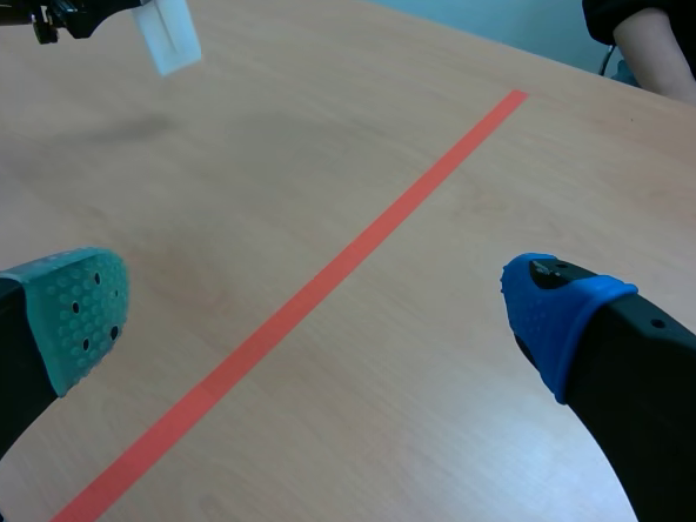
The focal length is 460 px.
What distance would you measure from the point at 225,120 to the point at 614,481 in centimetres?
48.3

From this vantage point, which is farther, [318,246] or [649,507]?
[318,246]

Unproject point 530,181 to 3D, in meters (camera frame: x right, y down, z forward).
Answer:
(0.175, -0.076, 0.436)

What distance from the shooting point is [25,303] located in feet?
0.283

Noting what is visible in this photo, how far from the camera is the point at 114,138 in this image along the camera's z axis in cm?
50.3

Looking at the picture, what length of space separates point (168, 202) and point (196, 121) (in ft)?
0.426

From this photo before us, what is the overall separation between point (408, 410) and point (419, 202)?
19.6 cm

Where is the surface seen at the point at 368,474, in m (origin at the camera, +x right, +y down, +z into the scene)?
(0.013, 0.130, 0.280)

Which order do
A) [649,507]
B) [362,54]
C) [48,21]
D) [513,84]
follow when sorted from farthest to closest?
[362,54], [513,84], [48,21], [649,507]

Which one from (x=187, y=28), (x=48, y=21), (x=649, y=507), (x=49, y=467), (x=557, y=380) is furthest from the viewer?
(x=187, y=28)

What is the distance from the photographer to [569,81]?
543 mm

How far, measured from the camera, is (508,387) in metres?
0.311

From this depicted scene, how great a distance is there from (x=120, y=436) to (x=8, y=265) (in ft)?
0.671

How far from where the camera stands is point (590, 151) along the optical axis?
461 mm

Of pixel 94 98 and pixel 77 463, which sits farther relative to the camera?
pixel 94 98

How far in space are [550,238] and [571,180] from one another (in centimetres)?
8.2

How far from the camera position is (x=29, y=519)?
271 mm

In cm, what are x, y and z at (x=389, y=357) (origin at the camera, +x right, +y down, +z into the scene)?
(3.0, 6.9, 32.7)

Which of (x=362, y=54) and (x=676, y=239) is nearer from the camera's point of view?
(x=676, y=239)

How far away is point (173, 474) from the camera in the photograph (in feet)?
0.930

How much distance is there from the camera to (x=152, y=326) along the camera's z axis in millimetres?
351

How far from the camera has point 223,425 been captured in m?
0.302

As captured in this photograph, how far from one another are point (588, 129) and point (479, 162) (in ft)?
0.448
